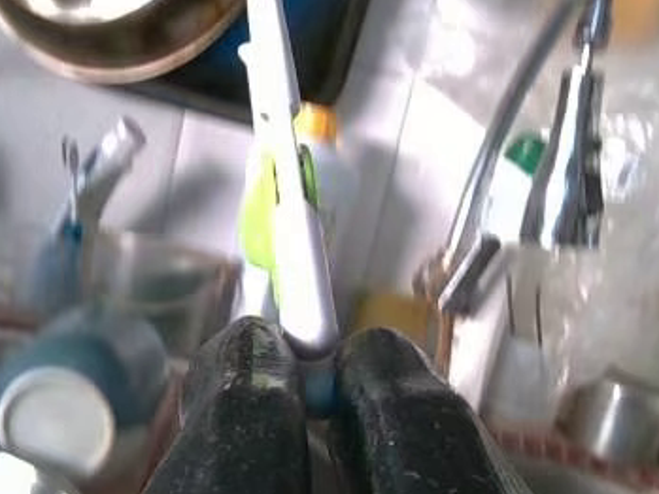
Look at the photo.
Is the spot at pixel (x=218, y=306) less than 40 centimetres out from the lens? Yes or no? No
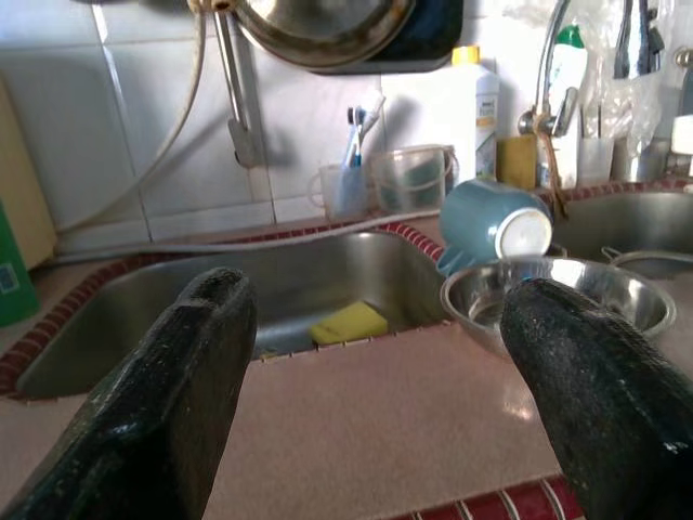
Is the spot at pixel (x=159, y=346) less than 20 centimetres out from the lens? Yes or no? Yes
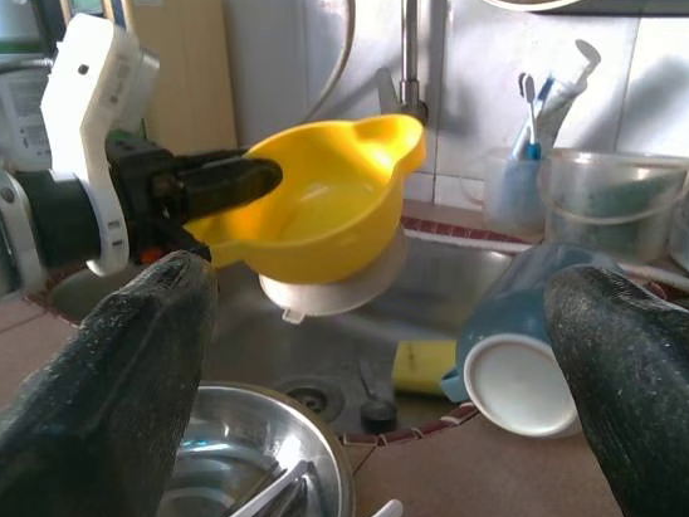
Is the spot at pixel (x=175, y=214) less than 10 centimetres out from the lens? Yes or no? No
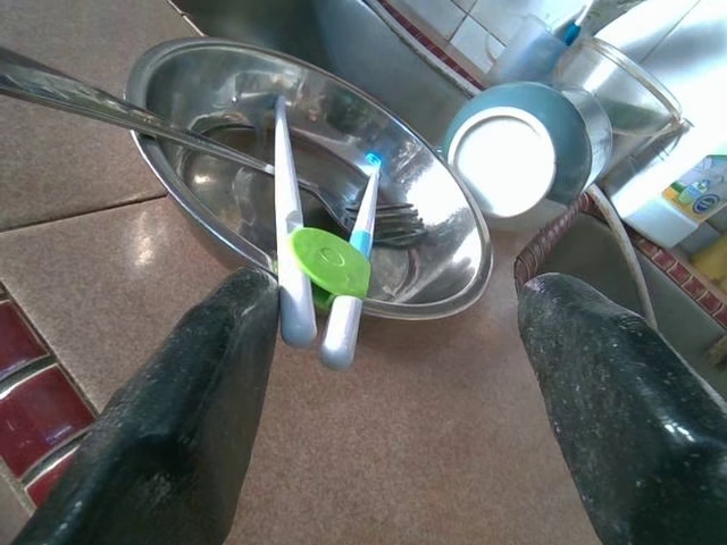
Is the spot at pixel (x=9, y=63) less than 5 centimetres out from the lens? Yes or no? No
